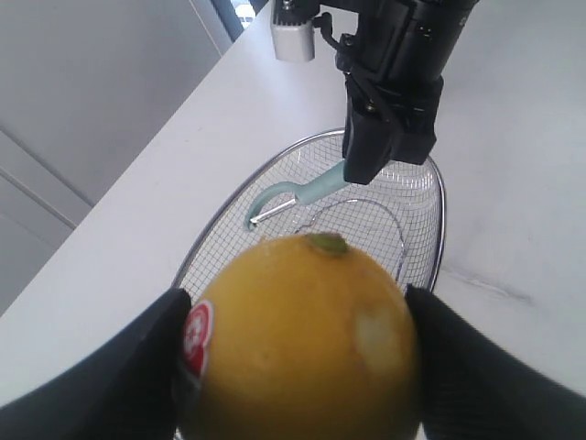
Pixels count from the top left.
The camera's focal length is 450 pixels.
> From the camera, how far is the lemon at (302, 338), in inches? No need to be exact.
Roughly 3 inches
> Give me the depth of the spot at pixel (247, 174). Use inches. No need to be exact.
Roughly 20 inches
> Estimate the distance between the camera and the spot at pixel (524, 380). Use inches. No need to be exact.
Roughly 3 inches
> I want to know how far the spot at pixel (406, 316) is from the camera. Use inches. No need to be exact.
Roughly 4 inches
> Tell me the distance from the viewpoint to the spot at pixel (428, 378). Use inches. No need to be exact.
Roughly 4 inches
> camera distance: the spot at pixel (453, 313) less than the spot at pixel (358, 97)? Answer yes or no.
Yes
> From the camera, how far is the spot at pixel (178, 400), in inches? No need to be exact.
Roughly 4 inches
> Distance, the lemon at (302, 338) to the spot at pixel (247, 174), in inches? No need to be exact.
Roughly 17 inches
